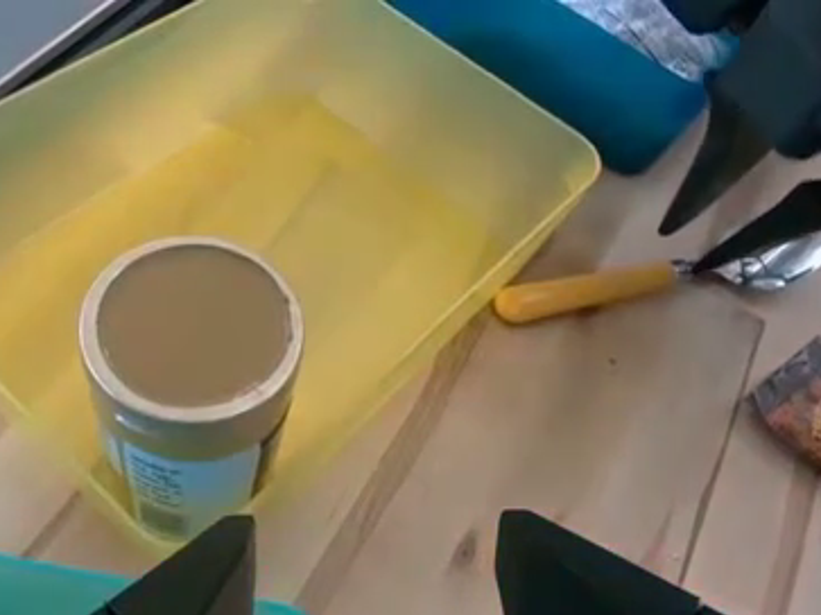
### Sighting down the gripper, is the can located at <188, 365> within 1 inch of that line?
nope

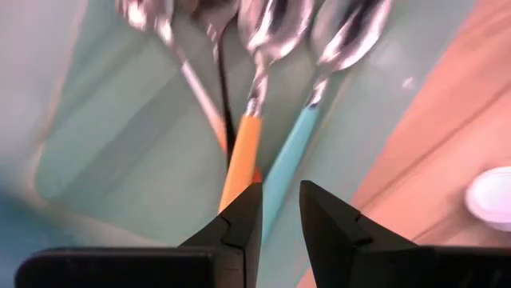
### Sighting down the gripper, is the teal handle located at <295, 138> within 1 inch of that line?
yep

